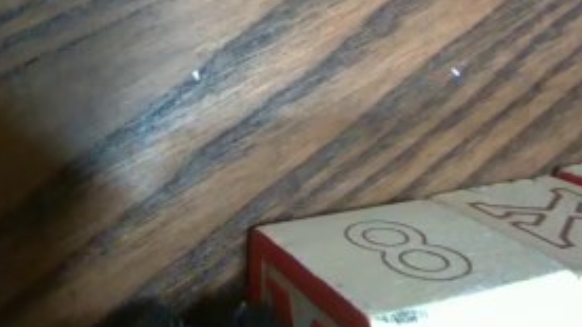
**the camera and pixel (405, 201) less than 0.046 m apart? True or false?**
False

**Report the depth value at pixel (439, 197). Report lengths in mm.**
115 mm

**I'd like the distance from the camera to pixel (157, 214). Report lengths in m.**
0.092 m

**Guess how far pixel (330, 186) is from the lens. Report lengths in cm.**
10.5 cm

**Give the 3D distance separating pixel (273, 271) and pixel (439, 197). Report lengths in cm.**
3.3 cm

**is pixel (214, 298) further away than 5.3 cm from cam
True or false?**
True

